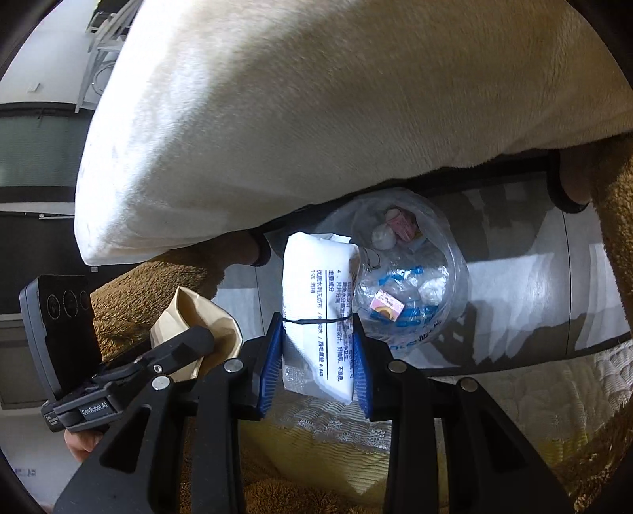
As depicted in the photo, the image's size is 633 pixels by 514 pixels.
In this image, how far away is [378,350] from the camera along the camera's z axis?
8.8 cm

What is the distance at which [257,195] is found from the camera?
171 millimetres

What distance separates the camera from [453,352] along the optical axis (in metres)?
0.403

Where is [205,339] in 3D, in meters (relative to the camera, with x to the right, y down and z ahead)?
(-0.064, 0.046, 0.130)

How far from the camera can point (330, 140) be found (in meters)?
0.109

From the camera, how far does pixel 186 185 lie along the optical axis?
13.6 centimetres

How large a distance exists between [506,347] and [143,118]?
0.579 m

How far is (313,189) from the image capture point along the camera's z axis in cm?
17.3

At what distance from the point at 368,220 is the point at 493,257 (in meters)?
0.248

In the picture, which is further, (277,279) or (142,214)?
(277,279)

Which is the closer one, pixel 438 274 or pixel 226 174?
pixel 226 174

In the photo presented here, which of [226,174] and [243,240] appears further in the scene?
[243,240]

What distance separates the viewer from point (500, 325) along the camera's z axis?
1.140 ft

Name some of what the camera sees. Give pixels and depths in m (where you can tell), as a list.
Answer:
- pale floor [533,276]
- patterned mat [554,395]
- white tissue pack [316,300]: 0.097 m

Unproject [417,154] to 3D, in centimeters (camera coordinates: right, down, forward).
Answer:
(6.1, -6.4, 12.4)

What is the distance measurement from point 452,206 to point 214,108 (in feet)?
1.391

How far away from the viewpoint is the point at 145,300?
12.04 inches

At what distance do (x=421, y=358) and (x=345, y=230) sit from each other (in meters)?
0.308
